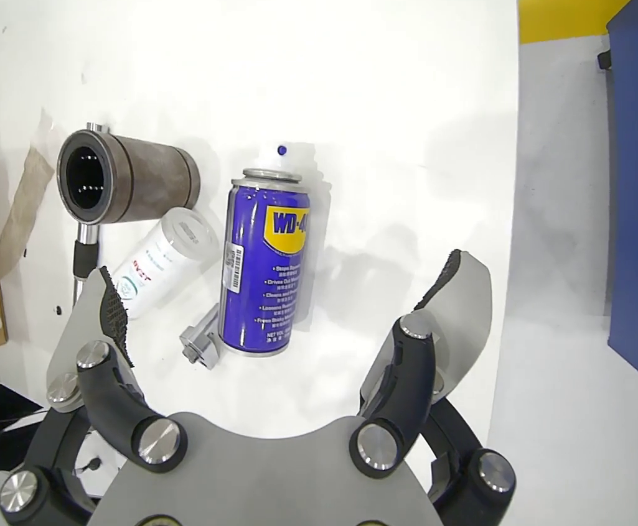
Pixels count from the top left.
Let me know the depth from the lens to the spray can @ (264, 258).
That's 15.0 cm.
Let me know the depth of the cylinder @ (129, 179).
That's 14.2 cm.
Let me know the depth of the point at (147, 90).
That's 19.5 cm.
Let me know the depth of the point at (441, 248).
That's 16.3 cm.
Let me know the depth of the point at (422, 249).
That's 16.6 cm.
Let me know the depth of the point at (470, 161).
That's 15.0 cm.
